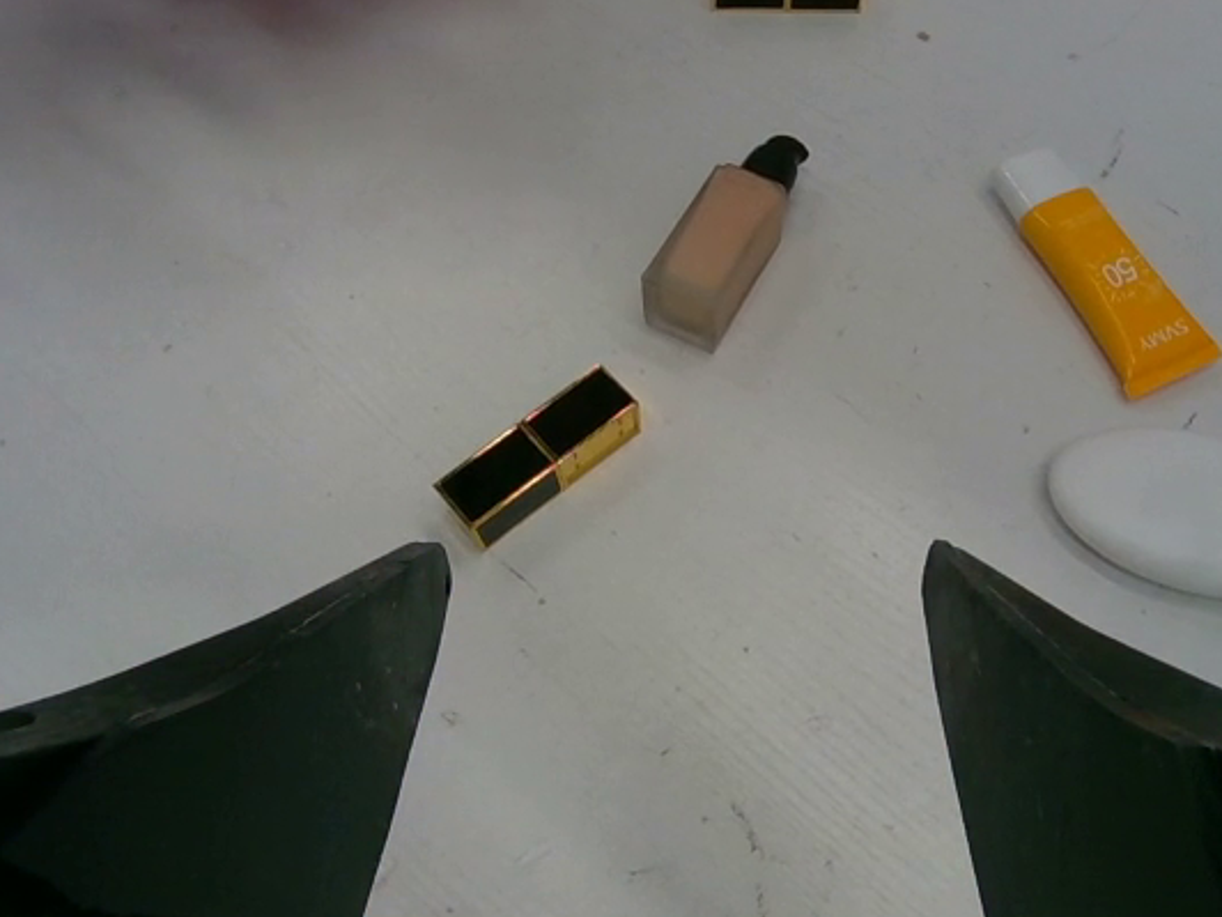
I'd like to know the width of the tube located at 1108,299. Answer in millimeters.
About 33 mm, judging by the image.
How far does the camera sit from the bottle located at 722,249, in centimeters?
I'd estimate 34.4 cm.
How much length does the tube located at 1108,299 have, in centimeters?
11.5 cm end to end.
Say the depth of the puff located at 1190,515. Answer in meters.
0.311 m from the camera.
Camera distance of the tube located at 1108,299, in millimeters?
That's 357 mm.
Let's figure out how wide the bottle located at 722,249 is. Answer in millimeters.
I'd say 39 mm.
